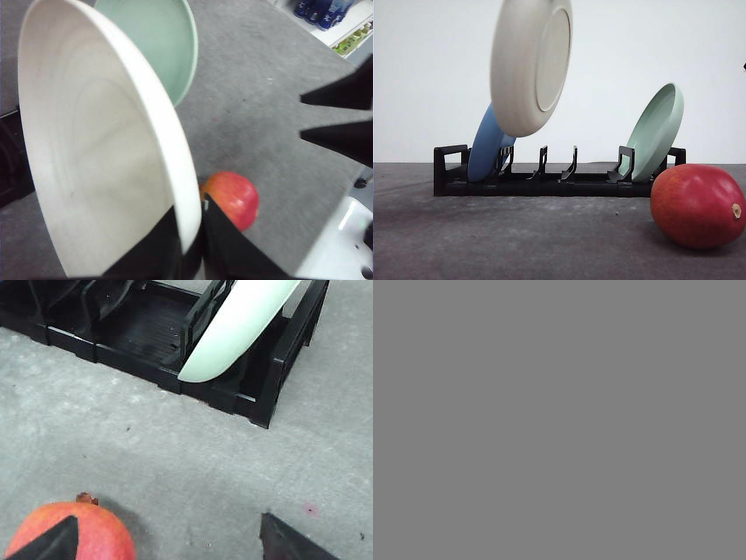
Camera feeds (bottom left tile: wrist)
Q: If I drew a straight line from the surface at (x=16, y=375) to the surface at (x=150, y=529), how long would it be?
A: About 20.3 centimetres, straight-line.
Q: Range to the surface at (x=174, y=312)?
A: Looks like 41.1 centimetres.
Q: What's the depth to the surface at (x=337, y=399)?
A: Around 34.8 centimetres.
Q: How far is the surface at (x=342, y=340) from where the picture was taken?
A: It's about 38.8 centimetres away.
